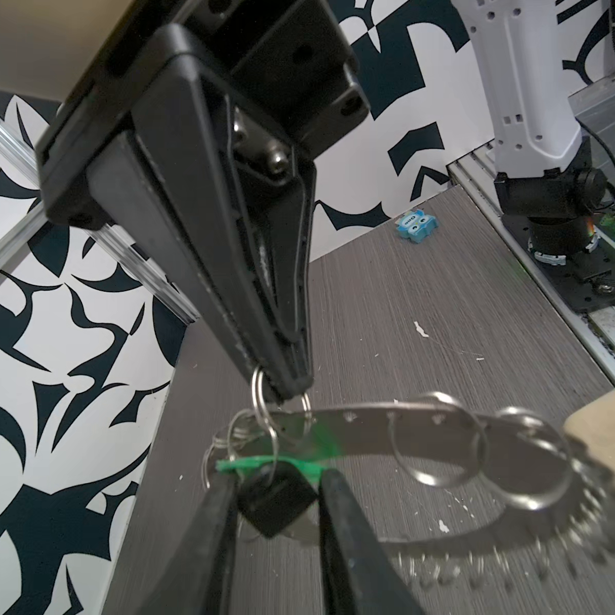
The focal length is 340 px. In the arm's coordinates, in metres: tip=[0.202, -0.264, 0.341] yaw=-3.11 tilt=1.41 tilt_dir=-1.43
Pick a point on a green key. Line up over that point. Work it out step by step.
Green key: at (250, 465)
Going straight down, the gripper lands at: (272, 492)
Offset right in the picture ≈ 0.000 m
Offset up in the picture ≈ 0.003 m
Picture right, in the arm's axes = (cos(yaw), sin(yaw)) = (cos(-3.11), sin(-3.11)) = (-1.000, -0.032)
Picture up, in the arm's axes = (-sin(yaw), cos(yaw)) = (0.032, -1.000)
Move = offset right × picture right + offset up × picture up = 0.000 × (-1.000, -0.032) + 0.003 × (0.032, -1.000) = (0.000, -0.003) m
Goal = tip + move = (0.202, -0.264) + (0.000, -0.003) = (0.202, -0.267) m
Distance to move = √(0.000² + (-0.003)²) = 0.003 m
Lined up already (within 0.02 m)? 0.003 < 0.02, so yes
